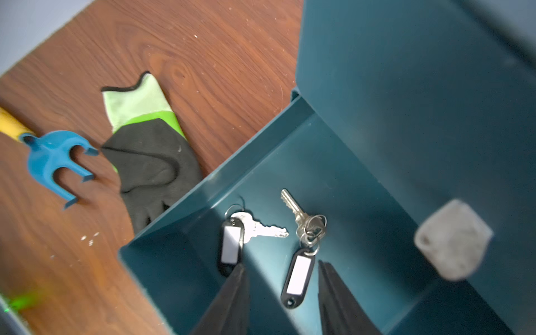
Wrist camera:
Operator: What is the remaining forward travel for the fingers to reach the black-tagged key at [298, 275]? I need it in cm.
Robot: 5.0 cm.
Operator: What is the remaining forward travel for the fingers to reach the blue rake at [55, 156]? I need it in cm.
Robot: 16.2 cm.
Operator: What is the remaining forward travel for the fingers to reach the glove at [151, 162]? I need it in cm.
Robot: 16.5 cm.
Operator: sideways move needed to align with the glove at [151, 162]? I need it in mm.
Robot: Just about 166 mm to the left.
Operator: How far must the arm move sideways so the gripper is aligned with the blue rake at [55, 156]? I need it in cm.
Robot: 28.9 cm to the left to line up with the blue rake at [55, 156].
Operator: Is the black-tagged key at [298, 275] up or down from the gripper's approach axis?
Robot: To aim directly at the black-tagged key at [298, 275], the end effector must shift, in its own frame, down.
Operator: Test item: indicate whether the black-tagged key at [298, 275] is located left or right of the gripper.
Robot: From what I can see, right.
